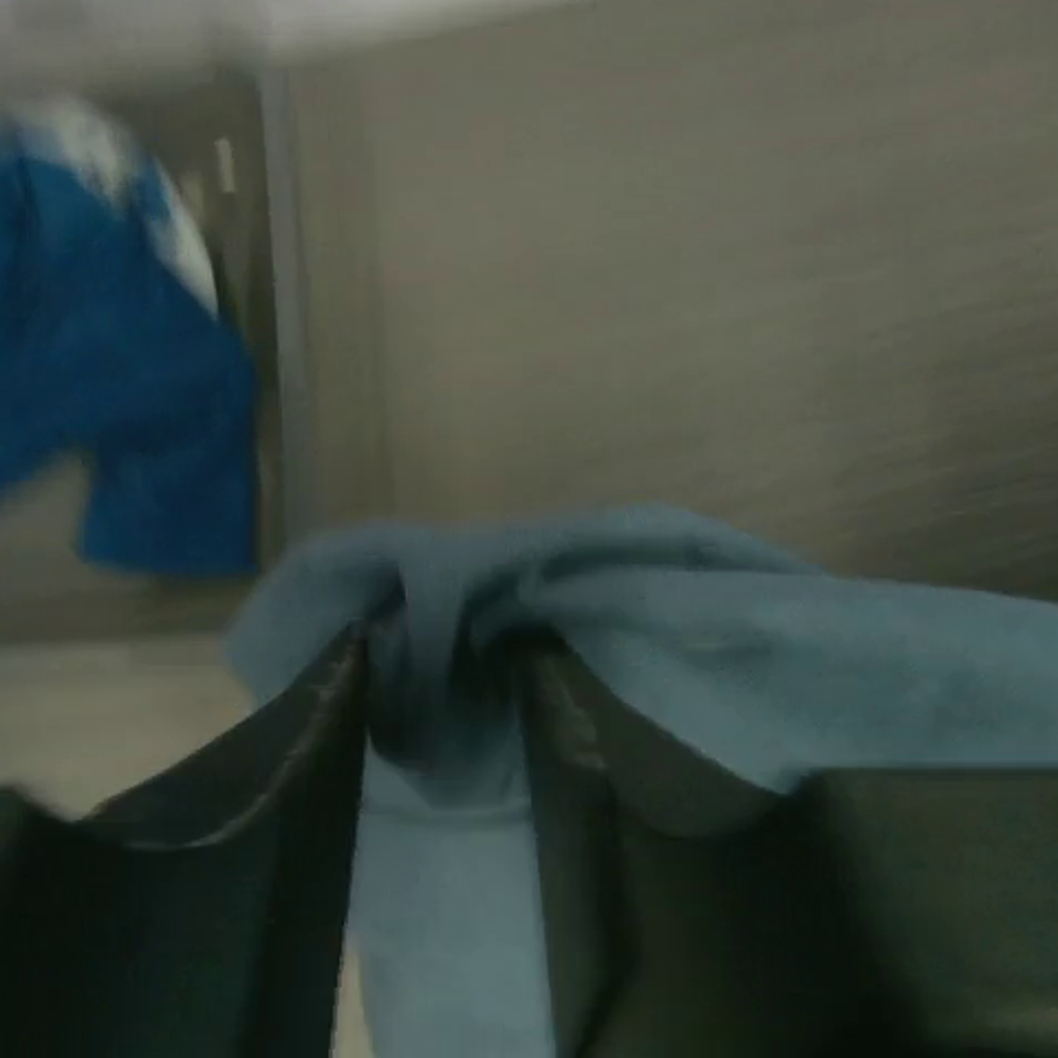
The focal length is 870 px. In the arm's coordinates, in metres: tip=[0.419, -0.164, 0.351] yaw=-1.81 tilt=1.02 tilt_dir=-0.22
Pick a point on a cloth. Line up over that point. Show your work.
Cloth: pixel (1, 281)
Going straight down, the gripper lands at: (452, 639)
Error right in the image ≈ -0.250 m
Error up in the image ≈ 0.194 m
Image right, in the arm's axes = (cos(yaw), sin(yaw)) = (cos(-1.81), sin(-1.81)) = (-0.237, -0.972)
Image up, in the arm's axes = (-sin(yaw), cos(yaw)) = (0.972, -0.237)
Move = error right * image right + error up * image up = -0.250 * (-0.237, -0.972) + 0.194 * (0.972, -0.237) = (0.248, 0.197) m
Goal = tip + move = (0.419, -0.164) + (0.248, 0.197) = (0.667, 0.033) m
Length of the move = sqrt(0.248^2 + 0.197^2) = 0.317 m
Already lined up (within 0.02 m)? 0.317 >= 0.02, so no
